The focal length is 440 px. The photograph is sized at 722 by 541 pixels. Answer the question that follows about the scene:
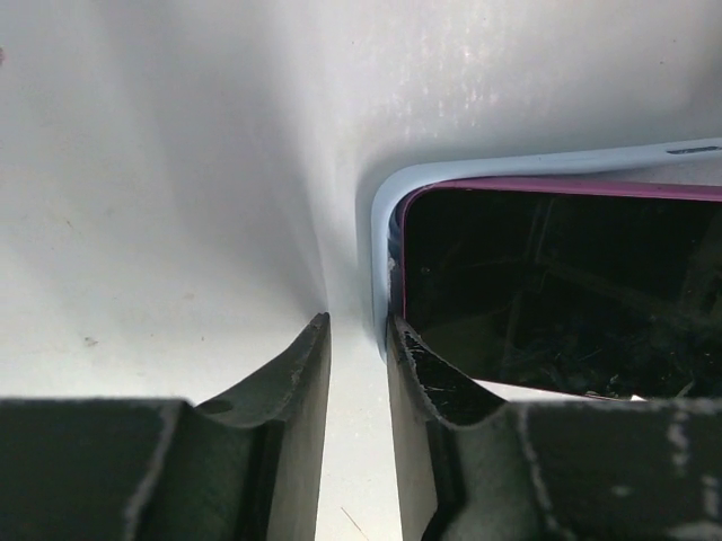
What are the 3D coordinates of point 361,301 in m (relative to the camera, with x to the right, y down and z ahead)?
(0.000, 0.009, 0.148)

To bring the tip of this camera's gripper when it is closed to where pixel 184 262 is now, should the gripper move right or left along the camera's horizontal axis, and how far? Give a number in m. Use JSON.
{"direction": "left", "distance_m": 0.051}

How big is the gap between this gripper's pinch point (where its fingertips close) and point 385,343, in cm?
1.5

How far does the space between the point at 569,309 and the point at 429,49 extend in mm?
90

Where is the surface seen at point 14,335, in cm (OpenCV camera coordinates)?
(-10.7, 1.9, 13.3)

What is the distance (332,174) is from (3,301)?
4.07 inches

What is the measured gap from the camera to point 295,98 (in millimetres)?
111

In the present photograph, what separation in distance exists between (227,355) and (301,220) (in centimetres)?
5.7

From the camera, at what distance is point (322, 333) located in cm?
12.6

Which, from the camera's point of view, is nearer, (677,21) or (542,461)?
(542,461)

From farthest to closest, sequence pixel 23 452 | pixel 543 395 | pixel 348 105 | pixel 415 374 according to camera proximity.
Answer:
pixel 543 395 → pixel 348 105 → pixel 415 374 → pixel 23 452

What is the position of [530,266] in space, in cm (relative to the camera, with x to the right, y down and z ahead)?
(5.2, -0.2, 13.3)

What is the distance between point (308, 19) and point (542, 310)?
0.355 feet

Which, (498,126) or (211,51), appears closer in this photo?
(211,51)

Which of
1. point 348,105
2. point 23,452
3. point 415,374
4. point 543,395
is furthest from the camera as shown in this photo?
point 543,395

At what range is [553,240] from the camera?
12.9cm

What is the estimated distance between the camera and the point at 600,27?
114mm

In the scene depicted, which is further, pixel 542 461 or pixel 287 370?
pixel 287 370

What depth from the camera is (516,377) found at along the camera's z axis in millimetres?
152

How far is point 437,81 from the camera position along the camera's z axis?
0.11 m

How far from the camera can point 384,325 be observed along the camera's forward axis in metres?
0.15

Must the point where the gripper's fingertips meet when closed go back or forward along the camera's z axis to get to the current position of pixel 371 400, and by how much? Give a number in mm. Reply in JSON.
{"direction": "forward", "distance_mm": 25}

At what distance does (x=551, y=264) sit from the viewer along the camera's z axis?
5.22 inches

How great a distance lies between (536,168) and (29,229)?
143mm

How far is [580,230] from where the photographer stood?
127mm

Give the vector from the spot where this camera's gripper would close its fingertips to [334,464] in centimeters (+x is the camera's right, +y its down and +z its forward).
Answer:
(-1.0, 6.7, 4.2)

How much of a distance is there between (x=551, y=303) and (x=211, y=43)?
0.12 metres
